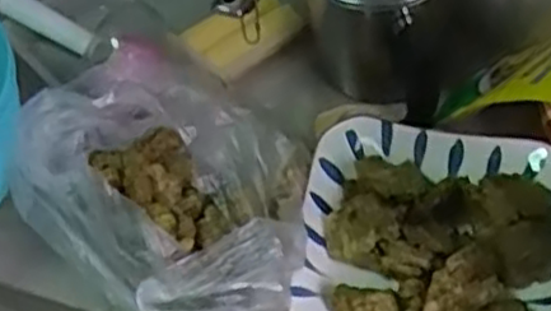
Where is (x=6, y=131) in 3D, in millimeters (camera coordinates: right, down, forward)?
(-168, -15, 532)

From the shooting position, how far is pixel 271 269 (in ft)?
1.676

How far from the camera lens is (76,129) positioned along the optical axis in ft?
1.957

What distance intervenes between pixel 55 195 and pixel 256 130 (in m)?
0.143

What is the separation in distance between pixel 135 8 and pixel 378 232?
0.896 ft

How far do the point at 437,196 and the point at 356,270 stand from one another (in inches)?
2.97

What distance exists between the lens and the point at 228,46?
28.01 inches

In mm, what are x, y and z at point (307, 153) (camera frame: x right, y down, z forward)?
(23, -1, 609)

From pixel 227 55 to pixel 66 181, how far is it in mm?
204

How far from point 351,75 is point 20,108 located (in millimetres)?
275

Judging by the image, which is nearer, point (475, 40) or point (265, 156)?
point (265, 156)

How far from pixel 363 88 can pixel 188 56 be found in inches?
5.77

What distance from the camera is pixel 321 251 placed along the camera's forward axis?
58.1 centimetres

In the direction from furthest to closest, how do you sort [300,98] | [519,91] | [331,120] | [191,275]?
[300,98] > [331,120] > [519,91] > [191,275]

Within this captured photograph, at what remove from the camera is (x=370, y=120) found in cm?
64.3

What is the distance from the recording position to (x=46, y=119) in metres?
0.592

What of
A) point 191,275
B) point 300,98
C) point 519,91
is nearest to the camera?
point 191,275

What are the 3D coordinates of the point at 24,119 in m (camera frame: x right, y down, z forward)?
(-0.170, -0.025, 0.578)

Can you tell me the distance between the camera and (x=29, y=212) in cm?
58.1

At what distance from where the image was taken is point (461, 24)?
0.657m

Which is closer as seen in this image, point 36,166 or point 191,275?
point 191,275

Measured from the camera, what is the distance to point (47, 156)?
1.965ft
